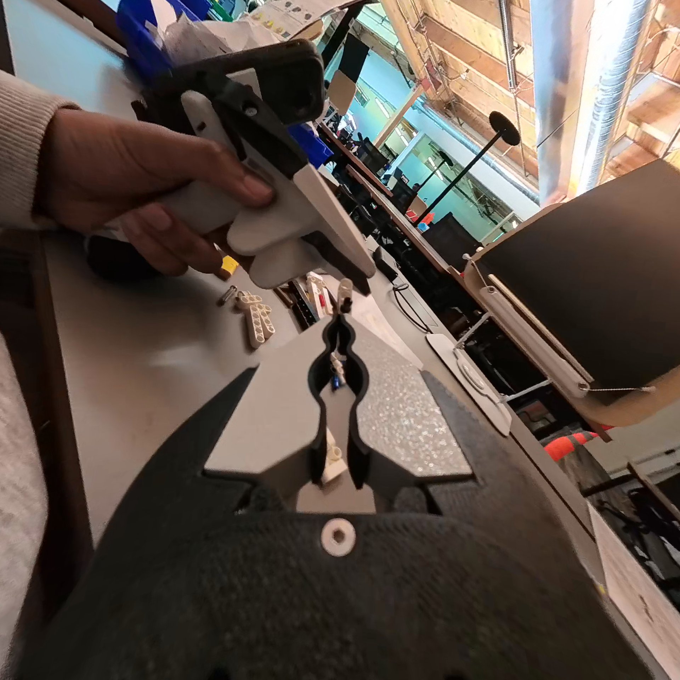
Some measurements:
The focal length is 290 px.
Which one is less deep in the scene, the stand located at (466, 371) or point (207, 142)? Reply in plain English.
Pretty sure it's point (207, 142).
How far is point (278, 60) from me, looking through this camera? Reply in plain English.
It's roughly 18.7 centimetres from the lens.
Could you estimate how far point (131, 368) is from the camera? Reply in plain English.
Its depth is about 14.4 centimetres.
